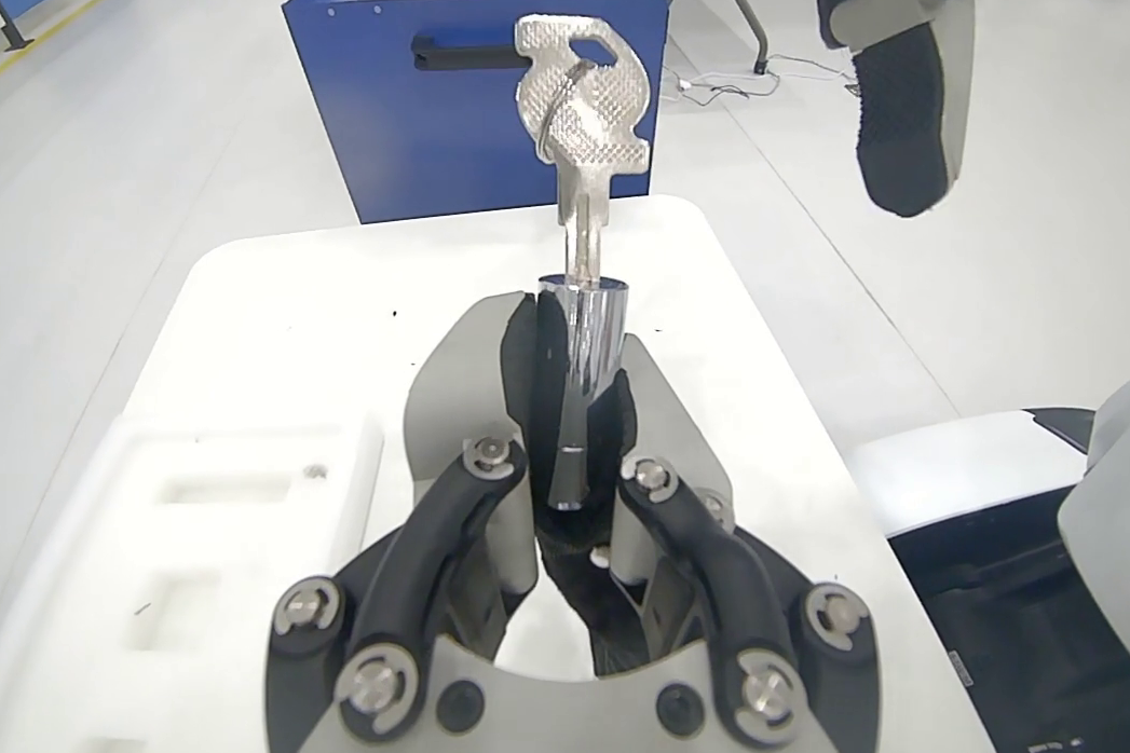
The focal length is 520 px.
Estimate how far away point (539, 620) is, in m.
0.332
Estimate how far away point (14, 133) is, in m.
2.103
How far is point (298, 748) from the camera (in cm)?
5.6
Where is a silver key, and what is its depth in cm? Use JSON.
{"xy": [582, 111], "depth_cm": 10.8}
